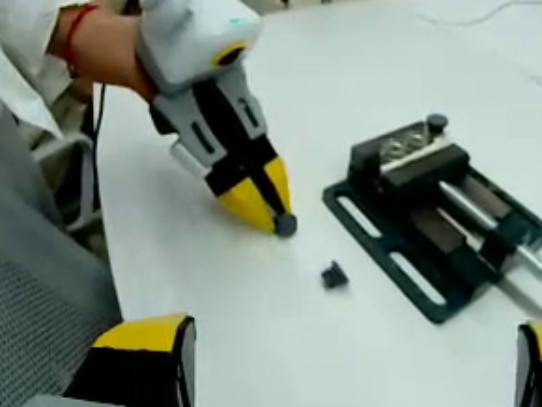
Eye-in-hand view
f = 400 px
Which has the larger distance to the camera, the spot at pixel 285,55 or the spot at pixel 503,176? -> the spot at pixel 285,55
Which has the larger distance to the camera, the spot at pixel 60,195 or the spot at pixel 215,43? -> the spot at pixel 60,195
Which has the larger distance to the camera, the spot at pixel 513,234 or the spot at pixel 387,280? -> the spot at pixel 387,280
